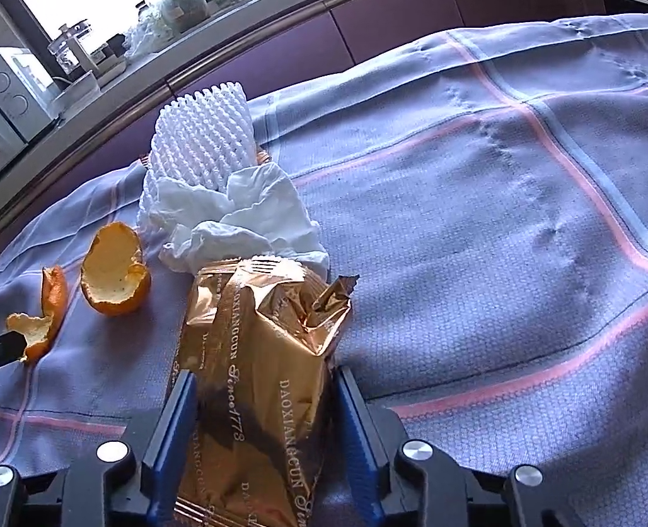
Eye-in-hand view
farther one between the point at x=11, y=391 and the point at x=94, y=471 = the point at x=11, y=391
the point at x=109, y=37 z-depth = 0.907 meters
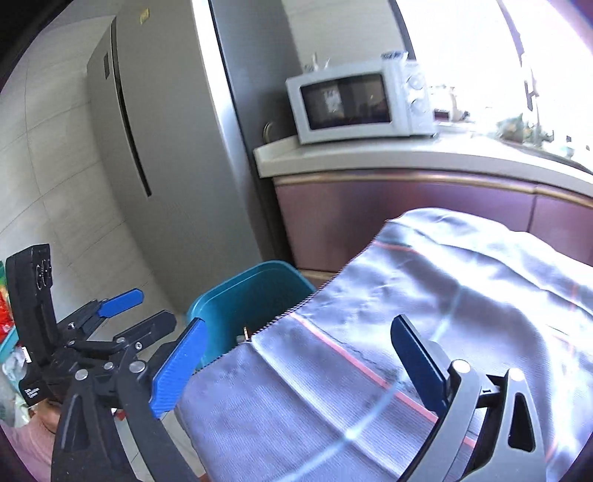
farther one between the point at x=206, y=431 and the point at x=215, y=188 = the point at x=215, y=188
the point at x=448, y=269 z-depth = 0.200 meters
